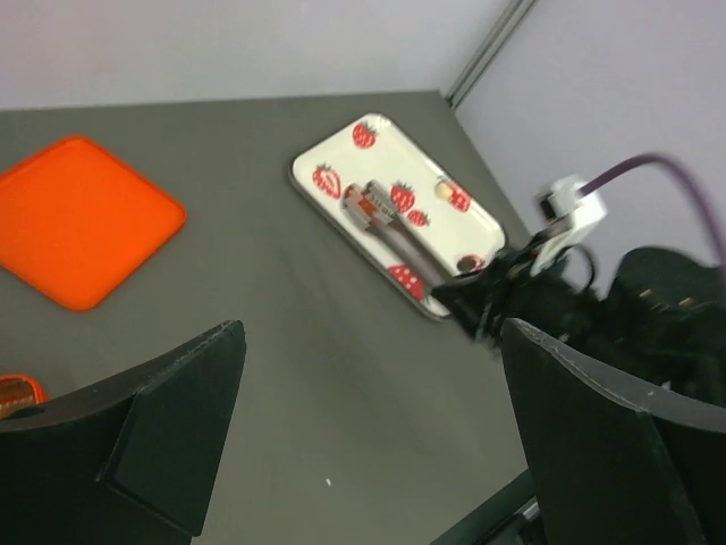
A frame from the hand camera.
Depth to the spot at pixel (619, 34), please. 0.695 metres.
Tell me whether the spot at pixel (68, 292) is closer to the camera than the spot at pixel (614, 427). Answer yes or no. No.
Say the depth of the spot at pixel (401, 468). 0.553 metres.
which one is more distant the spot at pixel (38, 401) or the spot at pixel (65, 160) The spot at pixel (65, 160).
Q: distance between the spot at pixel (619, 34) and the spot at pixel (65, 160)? 0.829 metres.
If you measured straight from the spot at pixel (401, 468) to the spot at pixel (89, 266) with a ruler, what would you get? 0.446 metres.
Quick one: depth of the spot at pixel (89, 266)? 0.510 metres.
